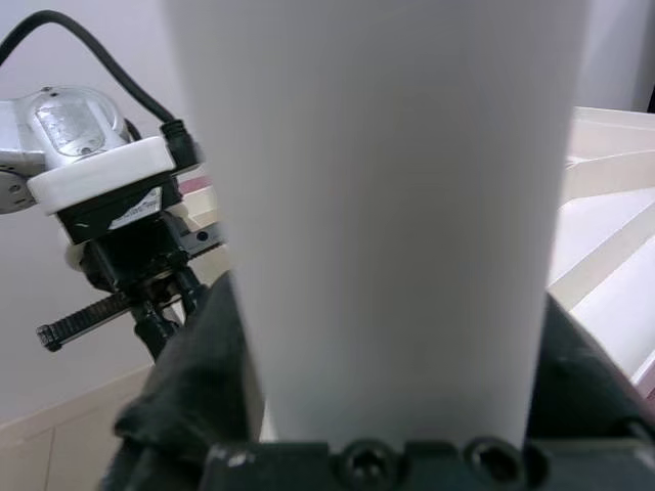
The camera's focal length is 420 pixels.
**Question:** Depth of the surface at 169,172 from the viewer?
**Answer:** 0.177 metres

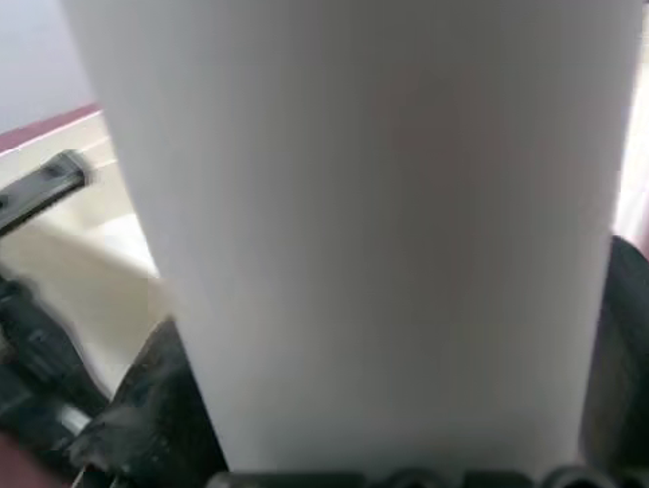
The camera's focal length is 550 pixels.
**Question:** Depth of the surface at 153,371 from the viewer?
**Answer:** 0.070 metres

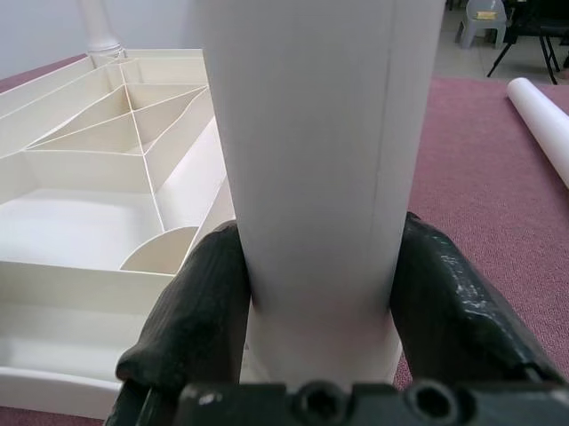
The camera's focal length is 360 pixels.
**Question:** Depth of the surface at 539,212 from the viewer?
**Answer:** 0.249 metres

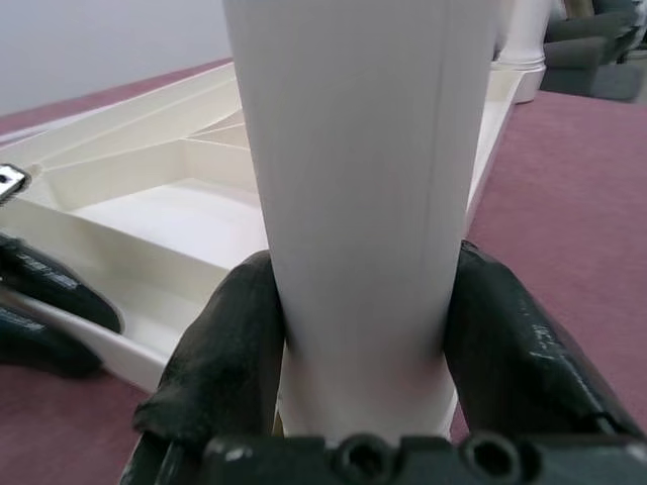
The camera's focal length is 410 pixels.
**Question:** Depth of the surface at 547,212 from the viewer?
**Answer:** 0.248 metres

